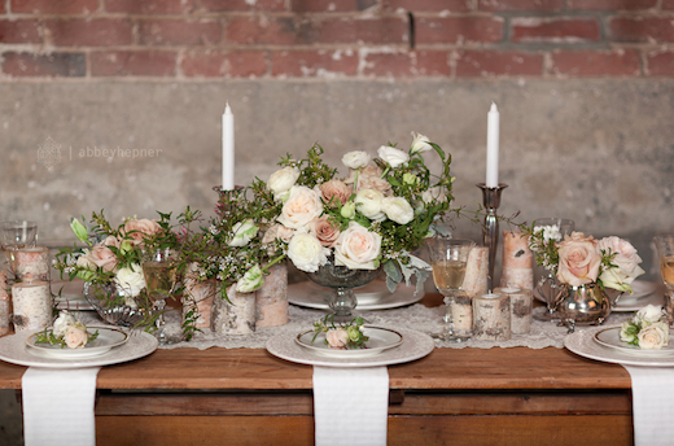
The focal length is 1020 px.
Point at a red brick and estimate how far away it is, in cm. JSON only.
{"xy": [555, 30], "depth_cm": 261.1}
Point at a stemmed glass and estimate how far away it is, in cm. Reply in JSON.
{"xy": [450, 279], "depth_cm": 180.2}
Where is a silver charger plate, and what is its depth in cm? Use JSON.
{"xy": [384, 358], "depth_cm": 164.3}
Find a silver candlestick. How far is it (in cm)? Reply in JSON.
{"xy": [491, 224], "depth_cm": 202.5}
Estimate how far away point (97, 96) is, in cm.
263.1
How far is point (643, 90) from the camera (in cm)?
263.3
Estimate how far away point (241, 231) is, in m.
1.81
